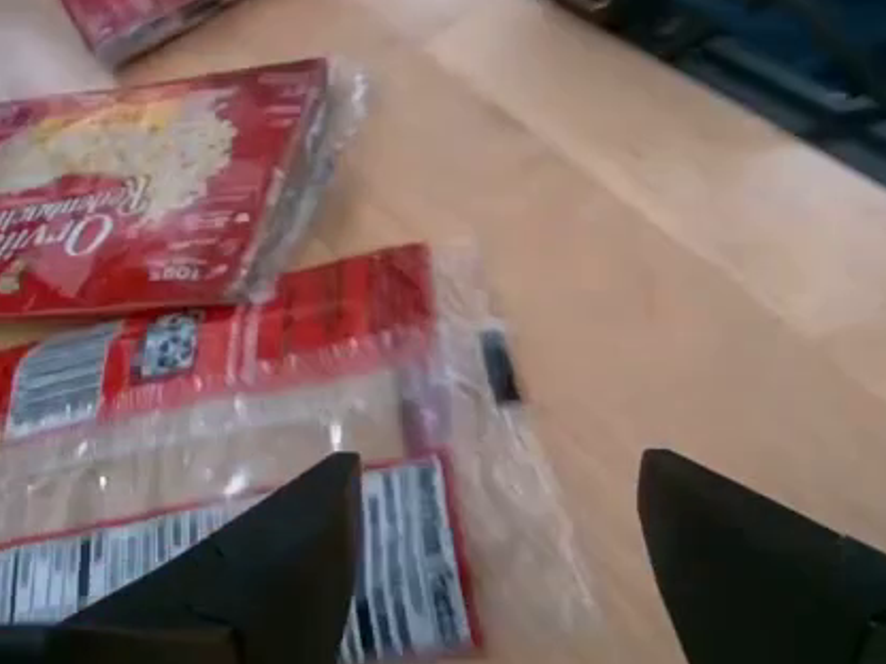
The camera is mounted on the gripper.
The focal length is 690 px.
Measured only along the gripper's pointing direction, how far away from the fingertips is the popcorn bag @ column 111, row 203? 134 mm.
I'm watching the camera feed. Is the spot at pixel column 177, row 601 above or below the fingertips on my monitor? Below.
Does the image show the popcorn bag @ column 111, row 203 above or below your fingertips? Above.
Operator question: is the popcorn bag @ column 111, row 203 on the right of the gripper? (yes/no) no
